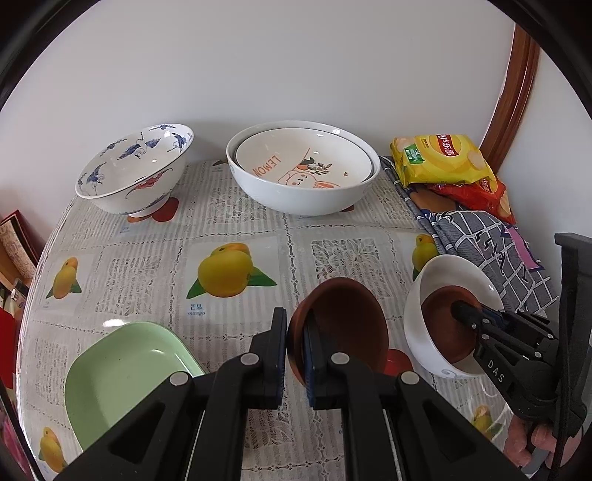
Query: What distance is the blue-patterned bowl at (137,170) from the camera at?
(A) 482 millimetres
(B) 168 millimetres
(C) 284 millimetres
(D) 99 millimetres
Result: C
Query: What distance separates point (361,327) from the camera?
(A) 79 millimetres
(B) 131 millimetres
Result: B
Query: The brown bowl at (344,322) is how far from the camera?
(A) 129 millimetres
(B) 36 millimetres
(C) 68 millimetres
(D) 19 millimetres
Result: A
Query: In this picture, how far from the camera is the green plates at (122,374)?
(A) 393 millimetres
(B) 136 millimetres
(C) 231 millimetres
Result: B
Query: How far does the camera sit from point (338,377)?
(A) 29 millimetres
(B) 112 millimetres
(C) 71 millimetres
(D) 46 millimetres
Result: C
